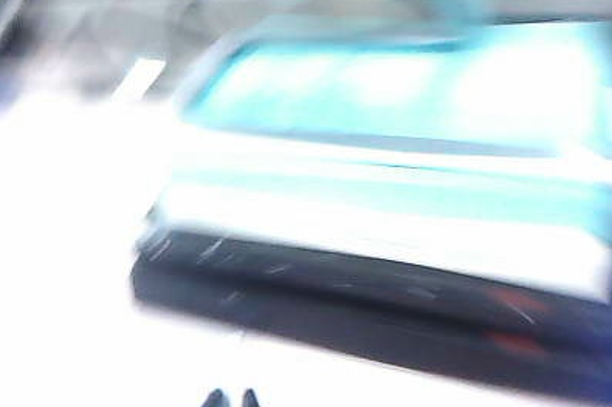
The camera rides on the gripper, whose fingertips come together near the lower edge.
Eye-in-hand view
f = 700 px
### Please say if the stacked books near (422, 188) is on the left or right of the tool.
right

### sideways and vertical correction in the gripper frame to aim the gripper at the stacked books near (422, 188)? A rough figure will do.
right 67 millimeters / down 146 millimeters

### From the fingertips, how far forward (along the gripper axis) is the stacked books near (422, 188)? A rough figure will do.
around 246 millimeters

